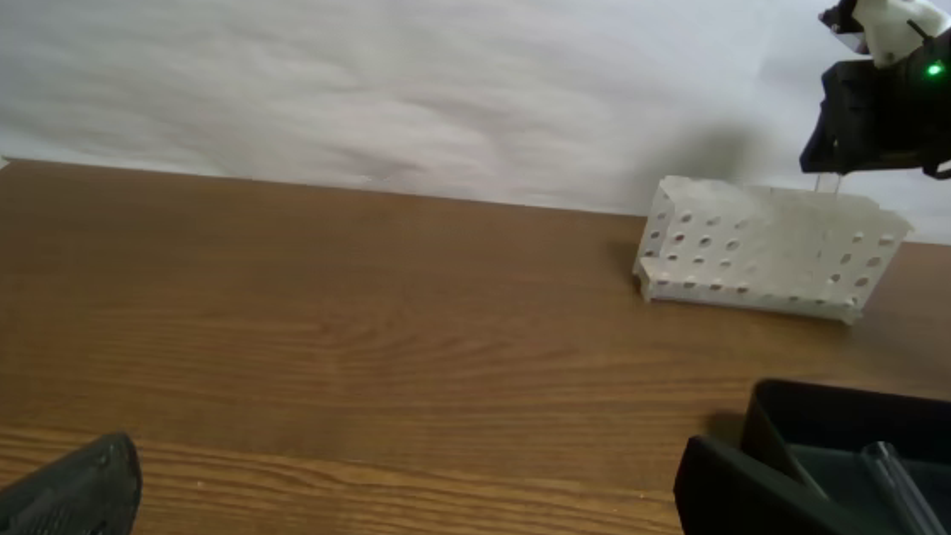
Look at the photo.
(1) Looking at this photo, what's the depth of the black tray at (x=825, y=421)?
Solution: About 33.0 centimetres
(2) Relative to the hand, does the black tray at (x=825, y=421) fall on the left or right?
Solution: Right
